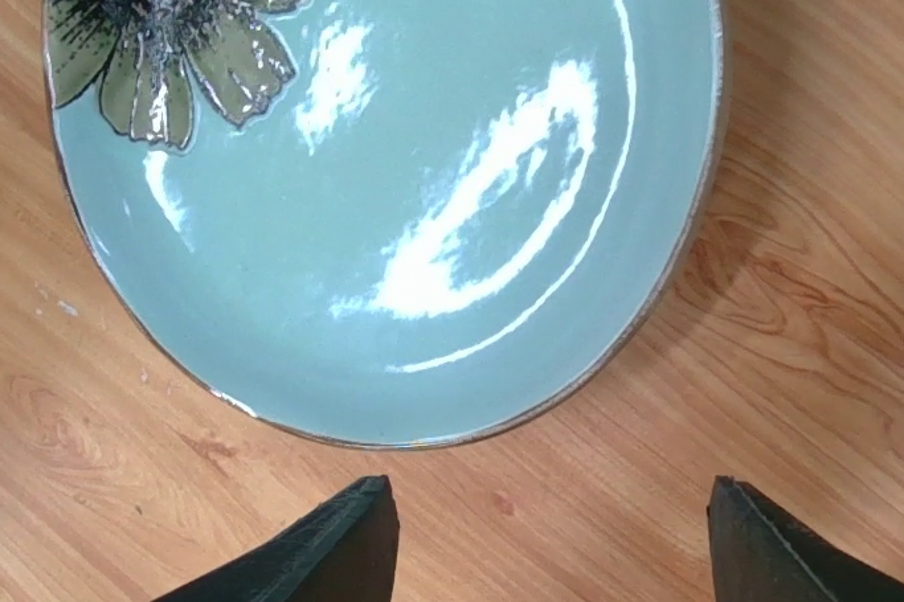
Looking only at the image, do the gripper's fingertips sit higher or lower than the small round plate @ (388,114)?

lower

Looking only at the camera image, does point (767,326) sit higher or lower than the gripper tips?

higher

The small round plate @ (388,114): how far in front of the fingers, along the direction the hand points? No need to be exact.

14 centimeters

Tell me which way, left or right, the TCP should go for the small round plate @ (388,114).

left

